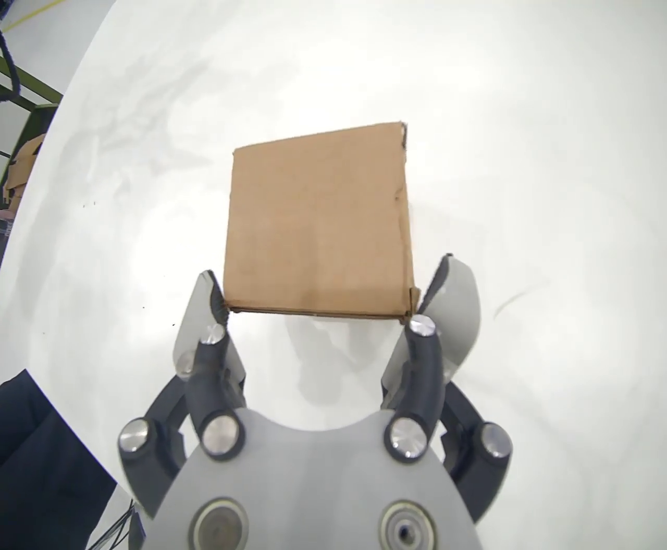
I want to know how far the surface at (535, 123) is from the camera. -> 15.8cm
Camera distance of the surface at (425, 222)? -> 17.2cm
I'm trying to figure out how much farther back the surface at (371, 45) is than the surface at (196, 413). Any idea? -> 14.5cm
If I drew a straight line from the surface at (425, 222) to the surface at (86, 436), how long would it be? -> 40.3cm
